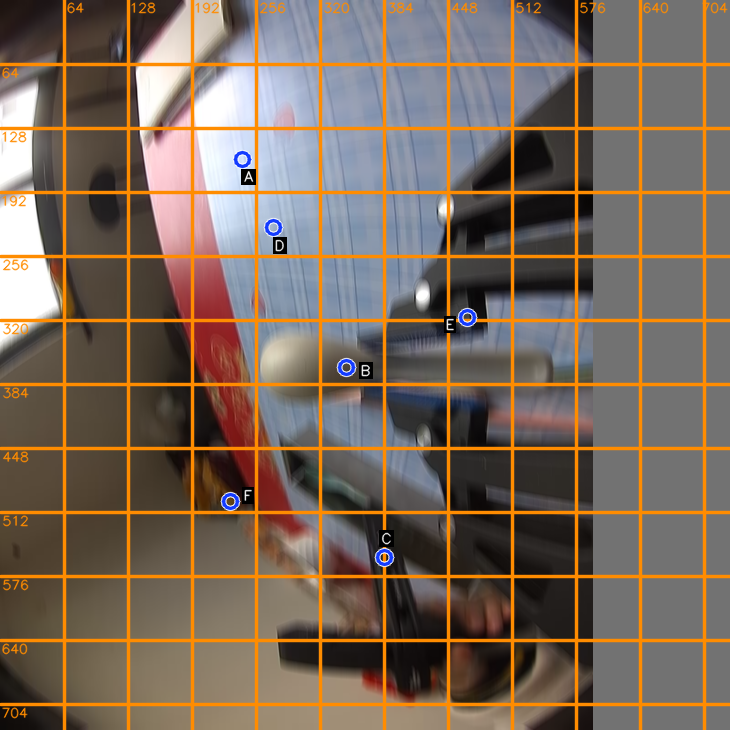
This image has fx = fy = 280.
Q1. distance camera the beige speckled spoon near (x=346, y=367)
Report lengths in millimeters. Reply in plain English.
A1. Around 122 mm.

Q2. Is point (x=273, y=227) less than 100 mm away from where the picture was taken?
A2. Nope

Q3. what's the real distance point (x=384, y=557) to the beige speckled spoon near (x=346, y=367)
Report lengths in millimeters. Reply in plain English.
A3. roughly 149 mm

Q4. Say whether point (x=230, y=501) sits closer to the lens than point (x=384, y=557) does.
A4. Nope

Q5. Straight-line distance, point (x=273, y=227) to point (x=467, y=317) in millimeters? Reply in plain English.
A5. It's about 197 mm.

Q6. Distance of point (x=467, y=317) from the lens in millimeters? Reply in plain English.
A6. Depth: 63 mm.

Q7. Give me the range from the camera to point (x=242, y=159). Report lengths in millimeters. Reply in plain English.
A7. Depth: 195 mm.

